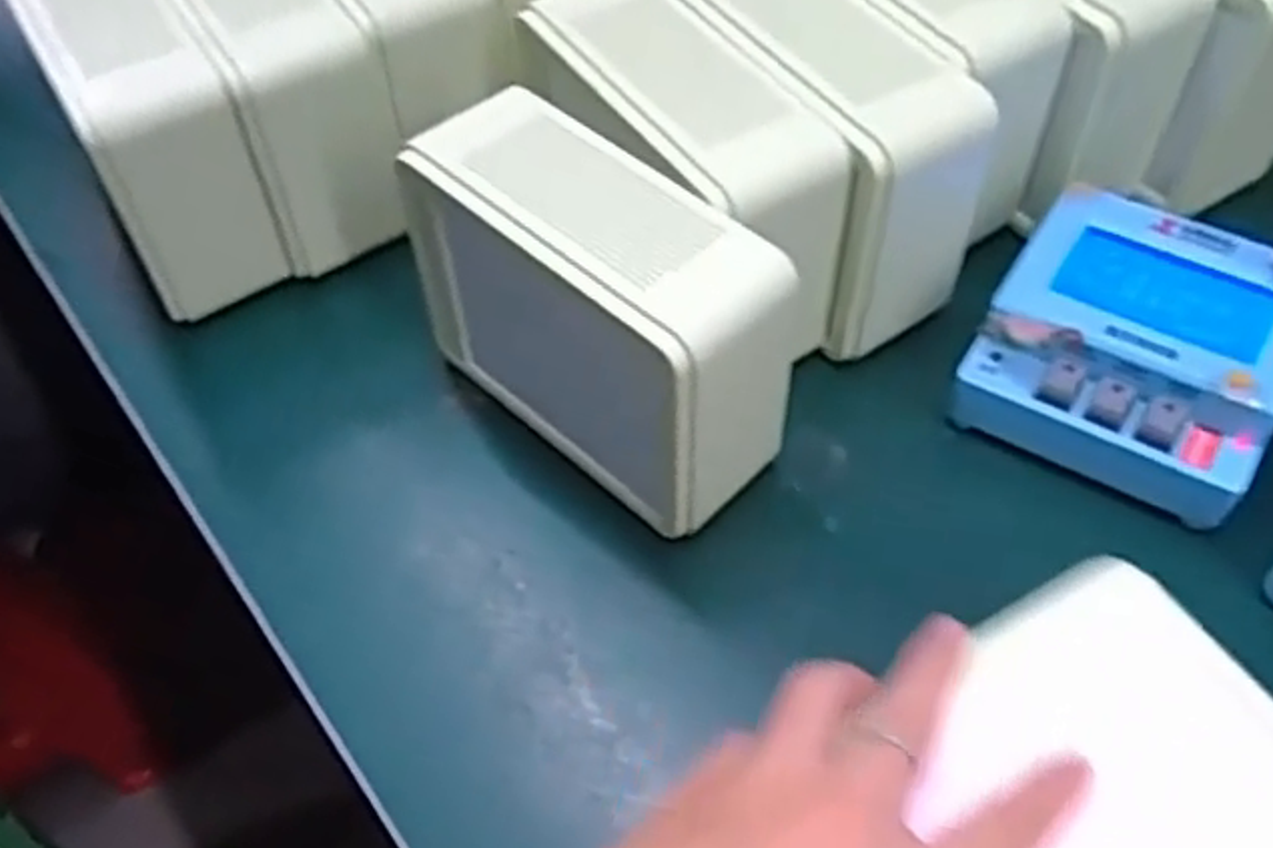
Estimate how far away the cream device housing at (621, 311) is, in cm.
39.8
